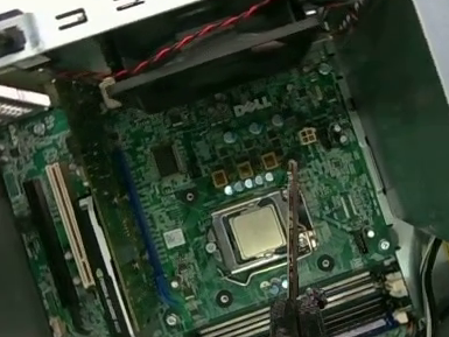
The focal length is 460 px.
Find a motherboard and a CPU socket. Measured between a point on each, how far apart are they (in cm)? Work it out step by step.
Motherboard: pixel (153, 218), depth ≈ 32.4 cm
CPU socket: pixel (248, 227), depth ≈ 32.0 cm
Offset across the image ≈ 6.7 cm
Depth offset = 32.4 - 32.0 = 0.4 cm
Total distance = √(offset across the image² + depth offset²) = √(6.7² + 0.4²) = 6.7 cm
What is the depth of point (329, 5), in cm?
25.0
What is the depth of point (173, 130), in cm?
32.6
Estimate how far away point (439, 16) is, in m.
0.19
